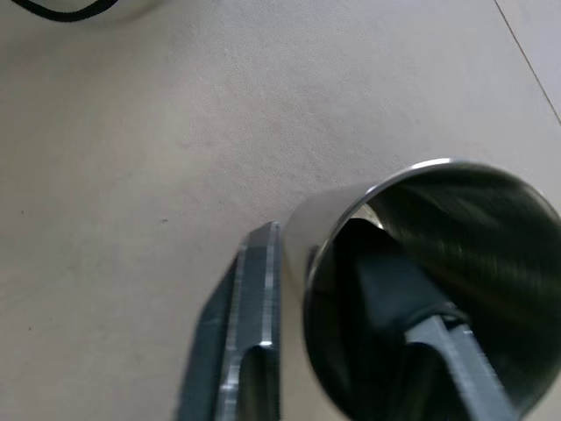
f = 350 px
<question>Report the depth value at the point at (355, 137). Reply in plain English.</question>
<answer>Depth: 14.5 cm.</answer>
<question>Of the point at (322, 177) and the metal cup at (491, 253), which lies nearer to the camera? Reply in plain English.</question>
<answer>Looks like the metal cup at (491, 253).</answer>
<question>Is the point at (265, 152) nearer the camera than the point at (363, 274), or is it the reverse? Reply in plain English.</question>
<answer>It's the point at (363, 274).</answer>
<question>depth from camera for the point at (351, 400)
Reply in plain English.</question>
<answer>It's about 6.3 cm away.</answer>
<question>Give me the depth of the point at (46, 248). Reply in plain English.</question>
<answer>It's 11.6 cm away.</answer>
<question>Camera distance of the point at (230, 286)? Reply in plain English.</question>
<answer>About 6.6 cm from the camera.</answer>
<question>Can you measure the point at (363, 274) to the metal cup at (491, 253)? Reply in plain English.</question>
<answer>Around 3.9 cm, point to point.</answer>
